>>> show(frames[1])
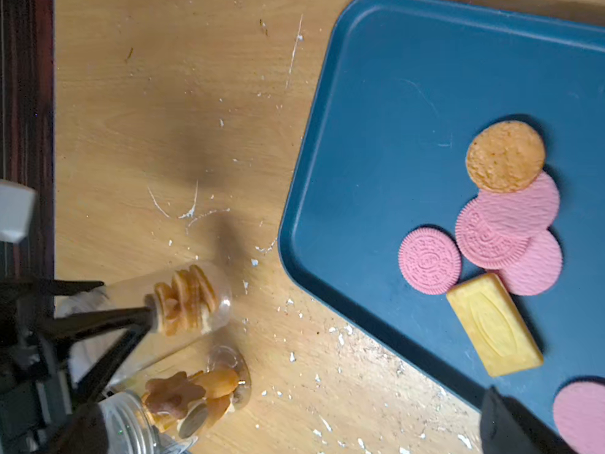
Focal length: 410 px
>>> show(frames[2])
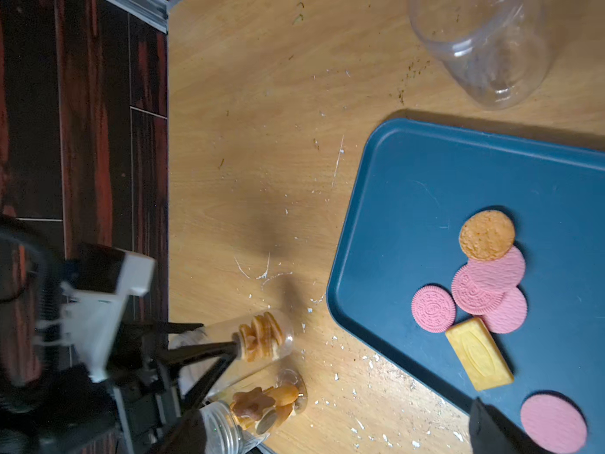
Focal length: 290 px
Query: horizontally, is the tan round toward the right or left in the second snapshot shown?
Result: Right.
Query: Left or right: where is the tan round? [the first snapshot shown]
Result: Right.
